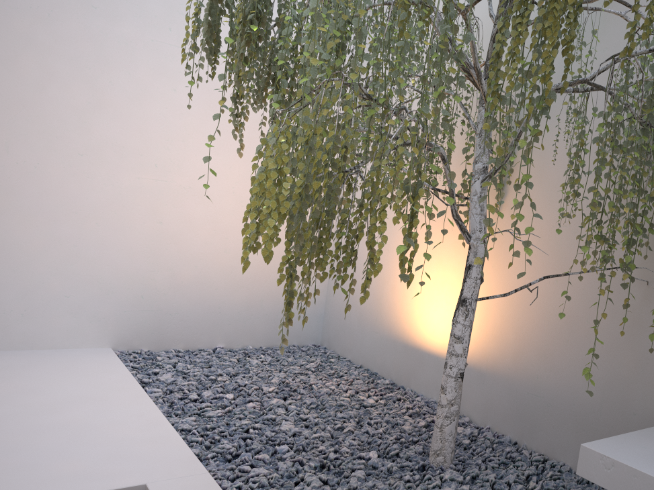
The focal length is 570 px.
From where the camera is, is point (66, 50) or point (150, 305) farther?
point (150, 305)

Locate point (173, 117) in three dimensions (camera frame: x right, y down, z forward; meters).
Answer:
(-0.99, -0.83, 4.21)

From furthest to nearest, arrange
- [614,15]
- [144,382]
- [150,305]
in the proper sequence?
1. [150,305]
2. [144,382]
3. [614,15]

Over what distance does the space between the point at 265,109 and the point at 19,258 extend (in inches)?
83.9

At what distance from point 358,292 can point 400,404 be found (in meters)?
1.20

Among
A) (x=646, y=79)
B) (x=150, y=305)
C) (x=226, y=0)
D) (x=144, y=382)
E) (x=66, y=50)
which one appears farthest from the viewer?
(x=150, y=305)

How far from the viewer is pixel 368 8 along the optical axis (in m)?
2.64

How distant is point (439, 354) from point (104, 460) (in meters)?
1.82

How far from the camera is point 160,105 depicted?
13.7 feet

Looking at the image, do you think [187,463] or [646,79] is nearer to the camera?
[646,79]

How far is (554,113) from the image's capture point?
2.78m

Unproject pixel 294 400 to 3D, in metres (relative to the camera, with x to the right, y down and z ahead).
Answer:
(-0.17, 0.88, 3.32)

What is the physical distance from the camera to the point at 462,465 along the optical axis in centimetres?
248

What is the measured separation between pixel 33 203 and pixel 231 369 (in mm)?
1502

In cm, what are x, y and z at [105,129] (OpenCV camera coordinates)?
(-133, -70, 405)

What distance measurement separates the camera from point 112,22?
402cm

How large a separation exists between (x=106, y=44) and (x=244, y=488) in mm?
2962

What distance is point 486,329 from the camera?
307cm

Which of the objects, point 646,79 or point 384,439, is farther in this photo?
point 384,439

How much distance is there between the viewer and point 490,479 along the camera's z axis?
7.55ft

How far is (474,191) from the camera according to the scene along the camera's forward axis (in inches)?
95.5

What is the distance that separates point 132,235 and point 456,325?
2.52 metres

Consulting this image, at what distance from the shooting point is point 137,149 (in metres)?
4.14
